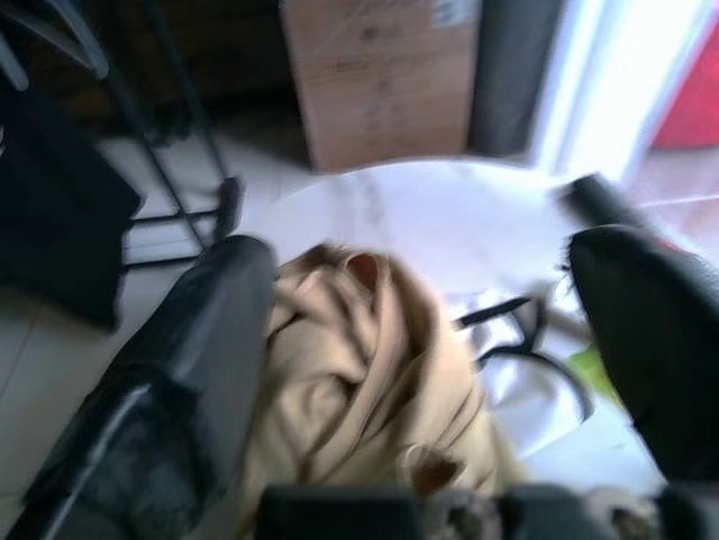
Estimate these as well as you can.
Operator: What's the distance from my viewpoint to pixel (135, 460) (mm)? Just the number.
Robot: 62
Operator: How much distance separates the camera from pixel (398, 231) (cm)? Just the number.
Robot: 39.4
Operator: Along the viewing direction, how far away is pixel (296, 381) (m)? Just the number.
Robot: 0.238
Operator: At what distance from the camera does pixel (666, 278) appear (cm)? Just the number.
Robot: 7.1
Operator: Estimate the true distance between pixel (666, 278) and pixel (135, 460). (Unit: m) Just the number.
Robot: 0.083
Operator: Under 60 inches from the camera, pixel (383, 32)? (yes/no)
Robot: Yes.
